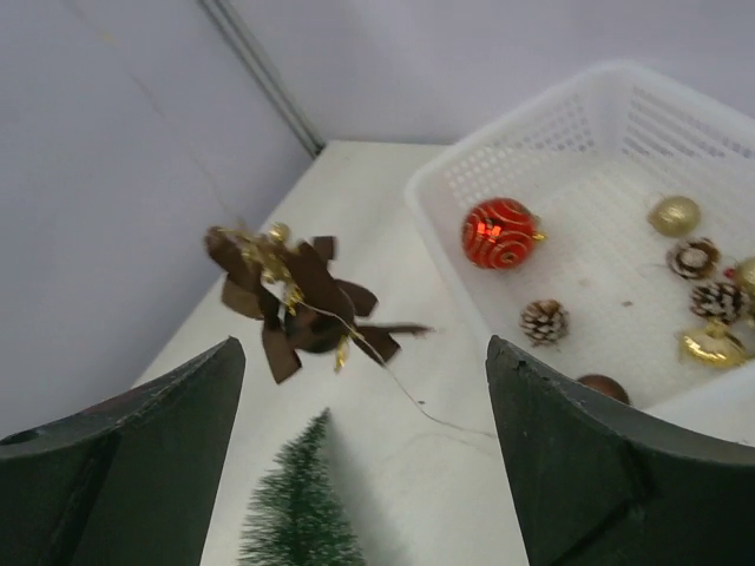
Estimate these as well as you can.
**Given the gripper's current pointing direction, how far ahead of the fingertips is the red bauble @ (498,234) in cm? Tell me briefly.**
25.0 centimeters forward.

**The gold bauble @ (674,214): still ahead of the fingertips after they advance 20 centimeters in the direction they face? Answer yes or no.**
yes

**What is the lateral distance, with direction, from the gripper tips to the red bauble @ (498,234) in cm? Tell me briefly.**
From here, 12.3 centimeters to the right.

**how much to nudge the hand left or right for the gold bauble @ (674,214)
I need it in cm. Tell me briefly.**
It's 27.5 centimeters to the right.

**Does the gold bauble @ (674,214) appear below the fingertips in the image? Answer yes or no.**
No.

